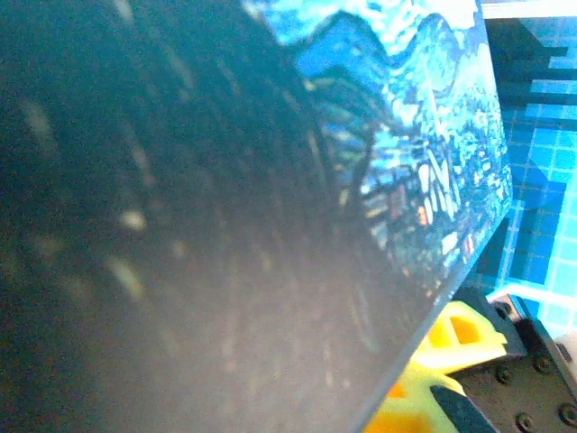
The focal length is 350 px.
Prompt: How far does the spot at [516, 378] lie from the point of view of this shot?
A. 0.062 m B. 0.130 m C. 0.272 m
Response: B

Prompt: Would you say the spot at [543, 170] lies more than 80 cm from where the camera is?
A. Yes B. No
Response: B

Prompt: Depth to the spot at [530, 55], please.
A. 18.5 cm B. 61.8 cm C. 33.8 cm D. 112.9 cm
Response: B

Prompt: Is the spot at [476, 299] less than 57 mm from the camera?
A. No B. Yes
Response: A

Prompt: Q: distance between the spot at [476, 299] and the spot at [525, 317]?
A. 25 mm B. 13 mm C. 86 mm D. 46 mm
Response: A

